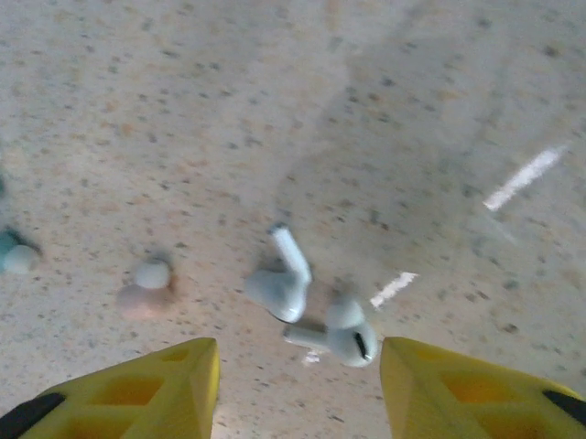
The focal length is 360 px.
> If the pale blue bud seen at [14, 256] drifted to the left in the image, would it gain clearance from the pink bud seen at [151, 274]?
yes
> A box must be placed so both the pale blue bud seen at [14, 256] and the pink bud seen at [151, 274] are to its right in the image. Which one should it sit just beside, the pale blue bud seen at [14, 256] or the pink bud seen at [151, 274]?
the pale blue bud
